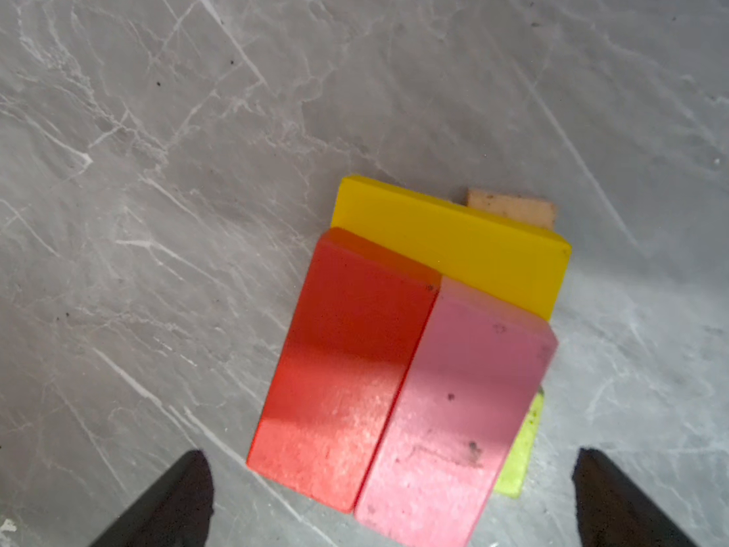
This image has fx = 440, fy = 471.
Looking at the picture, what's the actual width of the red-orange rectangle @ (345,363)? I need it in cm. ~2.9 cm
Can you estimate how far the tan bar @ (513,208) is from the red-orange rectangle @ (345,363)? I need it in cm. ~6.0 cm
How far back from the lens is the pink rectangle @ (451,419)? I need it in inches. ~4.1 in
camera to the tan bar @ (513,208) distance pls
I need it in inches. ~4.9 in
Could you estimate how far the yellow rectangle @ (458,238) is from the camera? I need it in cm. ~11.2 cm
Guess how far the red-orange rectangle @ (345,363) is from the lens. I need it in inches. ~4.1 in
